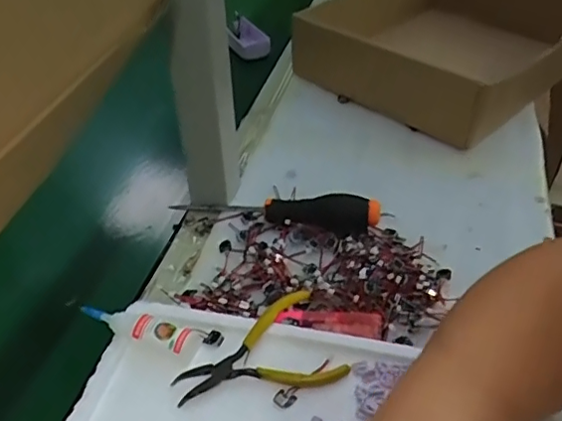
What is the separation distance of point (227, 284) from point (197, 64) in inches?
7.12

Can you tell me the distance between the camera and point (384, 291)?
1.455 ft

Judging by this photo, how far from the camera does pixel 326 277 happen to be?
0.47 meters

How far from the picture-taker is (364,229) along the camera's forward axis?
50.2cm

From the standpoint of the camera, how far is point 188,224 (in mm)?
533

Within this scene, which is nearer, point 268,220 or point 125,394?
point 125,394

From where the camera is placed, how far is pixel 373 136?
2.109ft

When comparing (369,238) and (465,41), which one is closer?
(369,238)

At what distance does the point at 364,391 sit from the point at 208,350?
0.370 feet

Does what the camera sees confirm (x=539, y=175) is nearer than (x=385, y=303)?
No

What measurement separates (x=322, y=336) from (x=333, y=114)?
33.3 centimetres

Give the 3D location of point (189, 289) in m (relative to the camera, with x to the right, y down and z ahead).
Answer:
(-0.076, 0.066, 0.467)

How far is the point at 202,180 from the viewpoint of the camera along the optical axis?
0.53 metres

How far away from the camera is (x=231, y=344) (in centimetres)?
40.5

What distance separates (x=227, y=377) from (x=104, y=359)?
0.286 feet

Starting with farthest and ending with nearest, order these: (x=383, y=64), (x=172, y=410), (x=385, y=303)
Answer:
(x=383, y=64)
(x=385, y=303)
(x=172, y=410)

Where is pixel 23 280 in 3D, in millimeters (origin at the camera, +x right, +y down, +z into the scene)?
(-241, 66, 525)

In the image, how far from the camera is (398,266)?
1.500 ft

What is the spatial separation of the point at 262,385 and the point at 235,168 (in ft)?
0.76

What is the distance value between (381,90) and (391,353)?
0.36 metres

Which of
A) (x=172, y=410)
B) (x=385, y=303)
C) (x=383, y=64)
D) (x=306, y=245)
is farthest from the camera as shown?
(x=383, y=64)

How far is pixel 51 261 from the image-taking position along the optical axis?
1.764ft

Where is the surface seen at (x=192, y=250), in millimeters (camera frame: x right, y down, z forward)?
(-79, 36, 500)
